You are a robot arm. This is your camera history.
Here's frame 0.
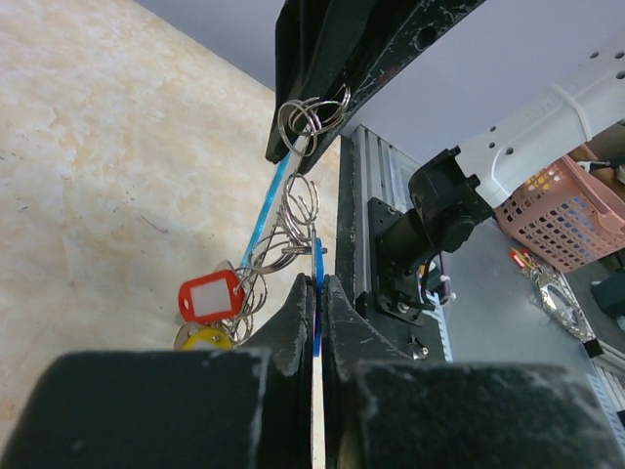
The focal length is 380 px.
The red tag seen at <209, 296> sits 179 millimetres from the camera.
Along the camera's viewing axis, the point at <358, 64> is 163 millimetres out.
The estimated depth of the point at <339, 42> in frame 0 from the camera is 151 millimetres.
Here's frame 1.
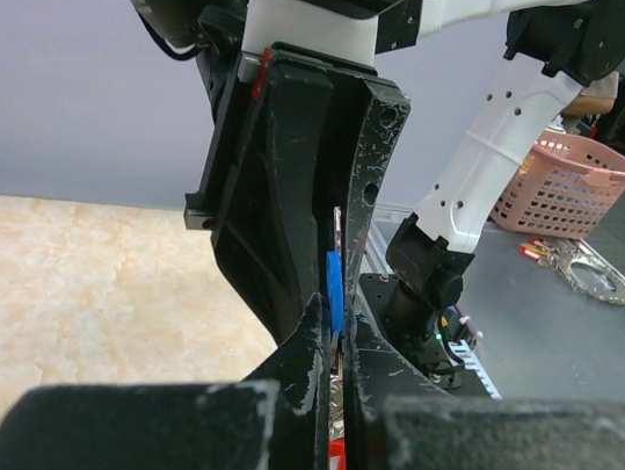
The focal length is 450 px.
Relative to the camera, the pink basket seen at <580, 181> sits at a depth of 810 millimetres.
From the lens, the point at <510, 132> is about 423 millimetres away.
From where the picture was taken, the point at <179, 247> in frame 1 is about 610 millimetres away.
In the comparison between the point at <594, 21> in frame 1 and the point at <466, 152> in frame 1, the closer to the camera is the point at <594, 21> in frame 1.
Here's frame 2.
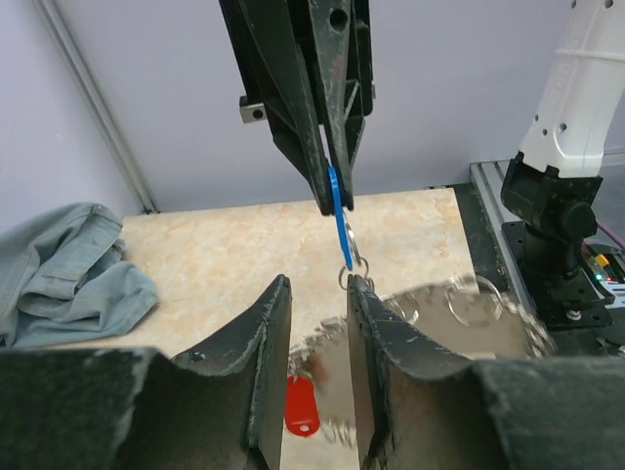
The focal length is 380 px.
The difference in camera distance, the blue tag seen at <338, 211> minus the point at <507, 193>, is -271 millimetres.
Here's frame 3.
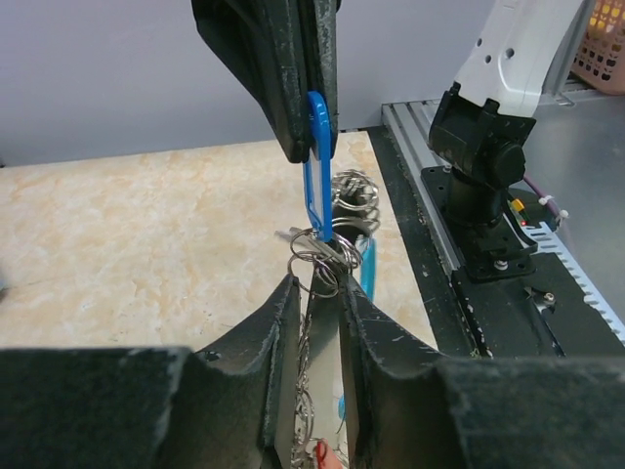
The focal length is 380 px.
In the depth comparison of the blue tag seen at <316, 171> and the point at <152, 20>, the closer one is the blue tag seen at <316, 171>.
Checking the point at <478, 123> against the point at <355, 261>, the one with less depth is the point at <355, 261>.
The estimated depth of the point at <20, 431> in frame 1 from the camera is 33 millimetres.
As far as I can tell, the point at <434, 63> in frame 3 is 648 millimetres from the camera.
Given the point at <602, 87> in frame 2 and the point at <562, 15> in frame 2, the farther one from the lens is the point at <562, 15> in frame 2.
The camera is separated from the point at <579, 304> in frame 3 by 357 millimetres.
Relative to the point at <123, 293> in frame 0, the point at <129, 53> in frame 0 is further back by 175 millimetres.
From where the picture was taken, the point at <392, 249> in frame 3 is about 435 millimetres away.
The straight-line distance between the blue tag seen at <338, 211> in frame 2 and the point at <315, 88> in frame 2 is 58 millimetres.
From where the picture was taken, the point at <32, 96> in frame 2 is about 661 millimetres away.
